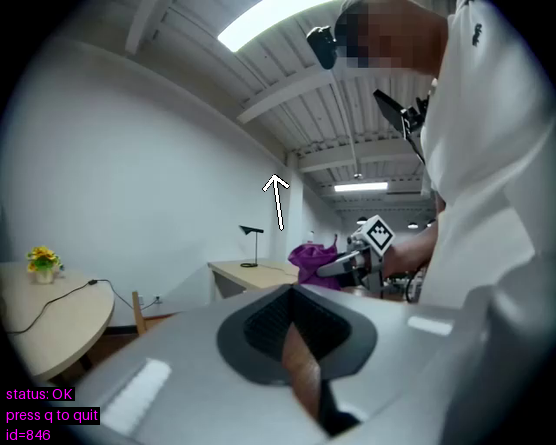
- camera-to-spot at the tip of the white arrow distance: 236 cm
